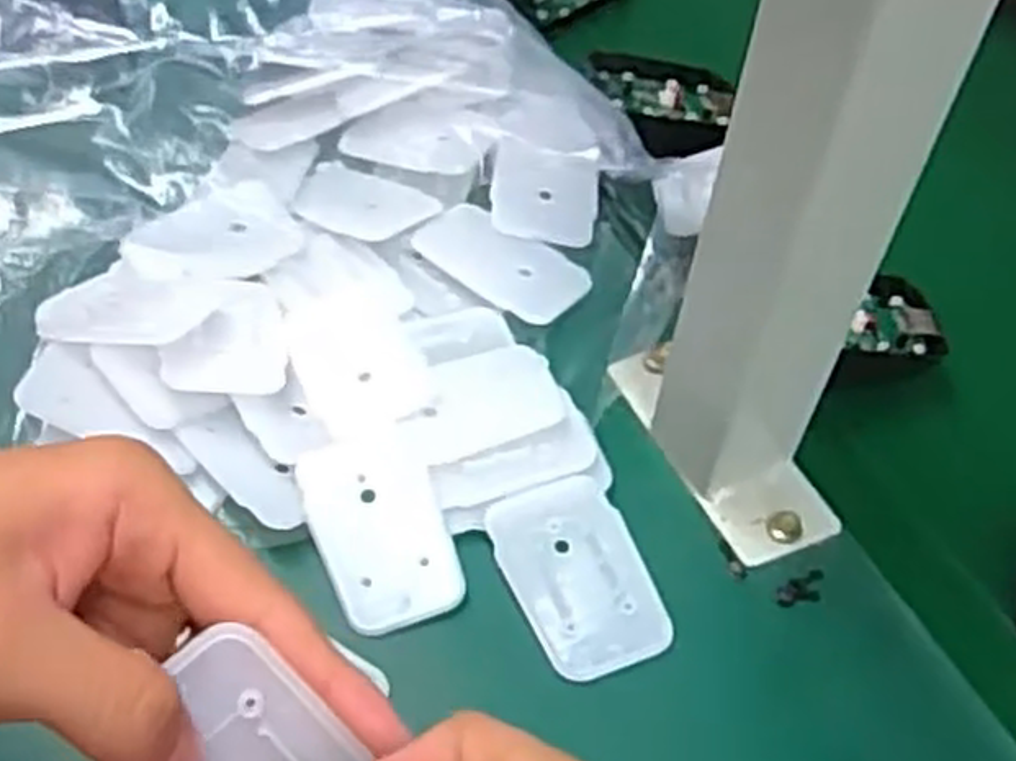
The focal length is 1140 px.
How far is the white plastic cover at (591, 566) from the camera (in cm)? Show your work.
Edge pixels: (535, 487), (623, 669)
Physical span ≈ 6.8 cm
Apparent span = sqrt((623 - 535)^2 + (669 - 487)^2) = 202 px
Depth = focal length * physical span / apparent span = 1140 * 6.8 / 202 = 38.4 cm
